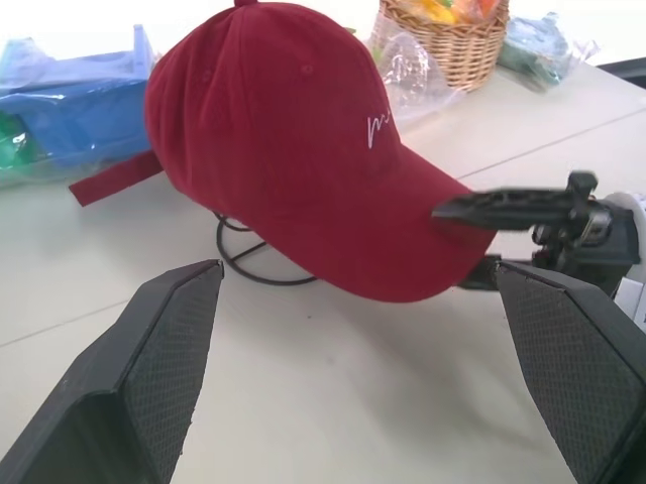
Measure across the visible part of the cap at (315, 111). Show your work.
Actual span ~ 13.9 cm
Edge pixels: (271, 245), (344, 28)
Span in the image = sqrt((344 - 271)**2 + (245 - 28)**2) = 229 px
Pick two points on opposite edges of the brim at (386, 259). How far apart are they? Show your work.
Actual span ~ 7.3 cm
Edge pixels: (353, 191), (408, 302)
Span in the image = sqrt((408 - 353)**2 + (302 - 191)**2) = 124 px
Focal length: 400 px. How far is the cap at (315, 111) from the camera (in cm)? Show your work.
Depth = focal length * actual span / span in the image = 400 * 13.9 / 229 = 24.3 cm
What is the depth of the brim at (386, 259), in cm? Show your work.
Depth = focal length * actual span / span in the image = 400 * 7.3 / 124 = 23.5 cm
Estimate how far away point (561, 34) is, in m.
0.666
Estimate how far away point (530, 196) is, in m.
0.210
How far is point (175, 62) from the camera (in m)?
0.237
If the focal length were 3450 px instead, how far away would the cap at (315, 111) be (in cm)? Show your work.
Depth = focal length * actual span / span in the image = 3450 * 13.9 / 229 = 209.4 cm
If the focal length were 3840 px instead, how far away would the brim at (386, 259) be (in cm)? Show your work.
Depth = focal length * actual span / span in the image = 3840 * 7.3 / 124 = 226.1 cm
